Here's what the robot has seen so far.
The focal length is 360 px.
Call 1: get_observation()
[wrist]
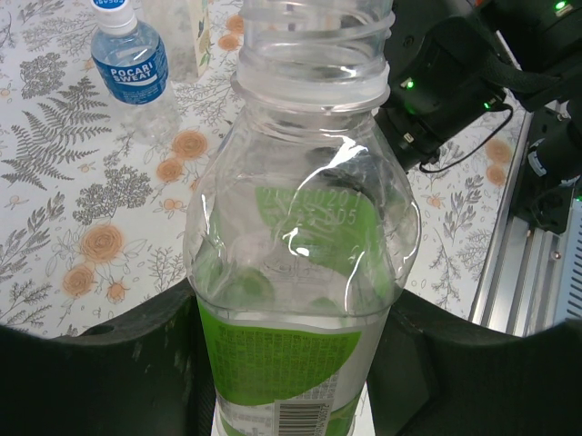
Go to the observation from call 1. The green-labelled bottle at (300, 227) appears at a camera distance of 85mm.
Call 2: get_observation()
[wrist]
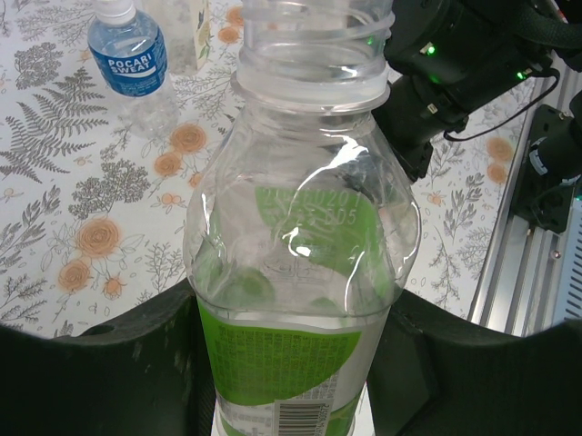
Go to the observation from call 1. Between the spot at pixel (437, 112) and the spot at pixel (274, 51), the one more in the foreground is the spot at pixel (274, 51).
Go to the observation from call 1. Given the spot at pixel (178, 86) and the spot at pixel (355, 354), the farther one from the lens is the spot at pixel (178, 86).
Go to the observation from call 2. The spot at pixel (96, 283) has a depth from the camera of 341mm.
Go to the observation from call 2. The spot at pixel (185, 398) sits 92mm from the camera.
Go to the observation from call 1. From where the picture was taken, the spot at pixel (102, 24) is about 289mm away.
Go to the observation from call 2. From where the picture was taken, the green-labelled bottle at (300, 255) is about 86mm away.
